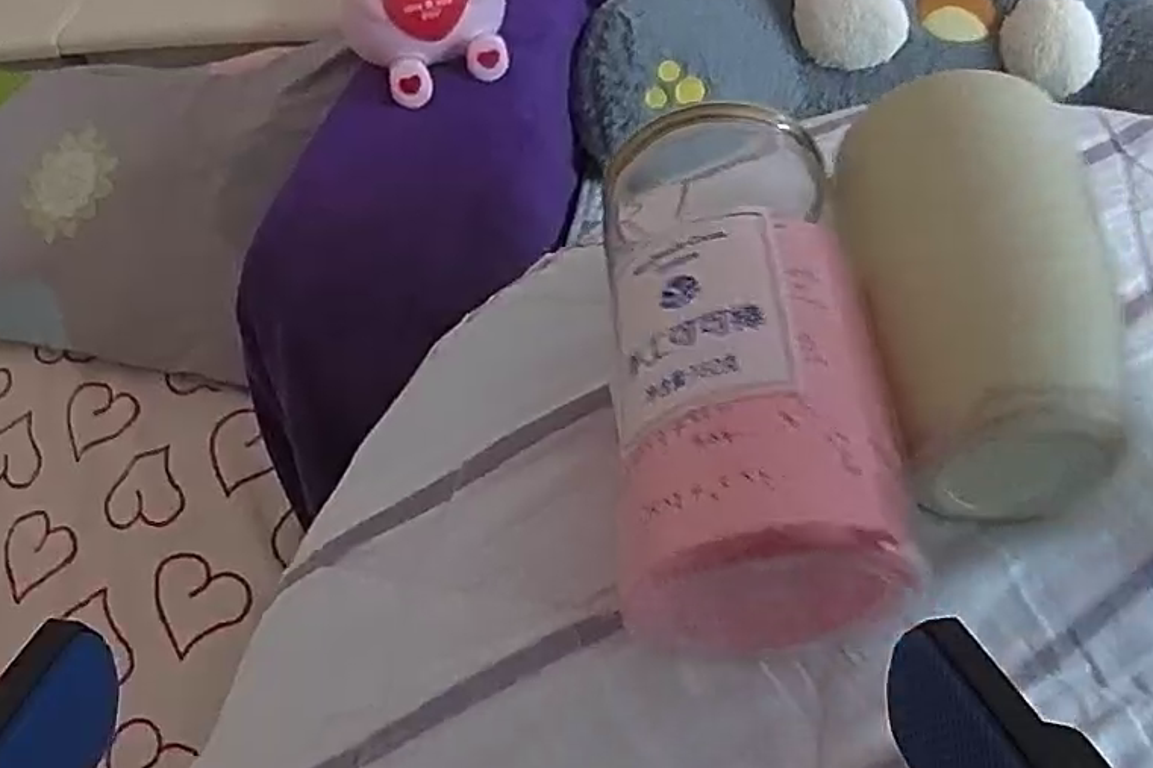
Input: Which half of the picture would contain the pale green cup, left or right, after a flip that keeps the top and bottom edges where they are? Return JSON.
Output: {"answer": "left"}
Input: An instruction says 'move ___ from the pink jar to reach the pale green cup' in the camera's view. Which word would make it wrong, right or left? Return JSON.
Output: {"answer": "left"}
